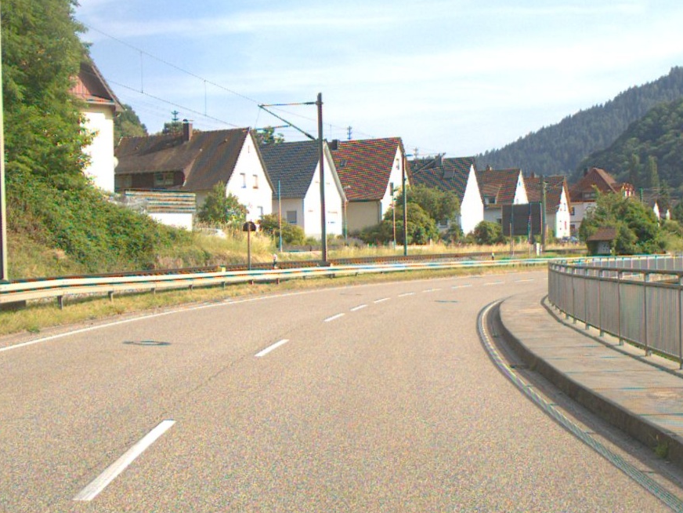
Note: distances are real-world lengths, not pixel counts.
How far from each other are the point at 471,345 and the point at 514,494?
14707 mm

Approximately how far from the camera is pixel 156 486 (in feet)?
27.4

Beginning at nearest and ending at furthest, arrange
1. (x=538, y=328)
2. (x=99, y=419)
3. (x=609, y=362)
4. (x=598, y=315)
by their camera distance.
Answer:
(x=99, y=419) → (x=609, y=362) → (x=598, y=315) → (x=538, y=328)

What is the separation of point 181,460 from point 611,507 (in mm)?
3278

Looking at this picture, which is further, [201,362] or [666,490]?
[201,362]

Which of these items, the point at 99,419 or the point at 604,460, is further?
the point at 99,419

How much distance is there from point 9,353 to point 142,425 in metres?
7.95

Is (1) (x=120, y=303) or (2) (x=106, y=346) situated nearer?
(2) (x=106, y=346)

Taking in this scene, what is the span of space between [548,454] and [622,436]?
141 centimetres

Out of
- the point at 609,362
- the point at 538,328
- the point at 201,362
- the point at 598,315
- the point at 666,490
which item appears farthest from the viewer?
the point at 538,328

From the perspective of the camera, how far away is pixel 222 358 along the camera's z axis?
18692mm

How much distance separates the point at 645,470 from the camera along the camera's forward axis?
9.48 metres

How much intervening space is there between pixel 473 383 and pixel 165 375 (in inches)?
154

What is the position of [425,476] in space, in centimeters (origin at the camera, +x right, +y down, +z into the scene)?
(59, 147, 887)

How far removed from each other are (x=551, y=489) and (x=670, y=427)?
90.6 inches

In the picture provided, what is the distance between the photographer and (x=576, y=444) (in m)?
10.8

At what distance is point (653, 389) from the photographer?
1340cm

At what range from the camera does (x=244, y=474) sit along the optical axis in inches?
350

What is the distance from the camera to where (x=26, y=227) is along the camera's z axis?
48.3 meters

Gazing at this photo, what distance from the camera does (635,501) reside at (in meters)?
8.24

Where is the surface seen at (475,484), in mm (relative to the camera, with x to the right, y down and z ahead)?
(932, 1500, 8756)

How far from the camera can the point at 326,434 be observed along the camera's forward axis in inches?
437

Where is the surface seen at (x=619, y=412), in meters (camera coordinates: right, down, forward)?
(2.73, 1.46, 12.45)
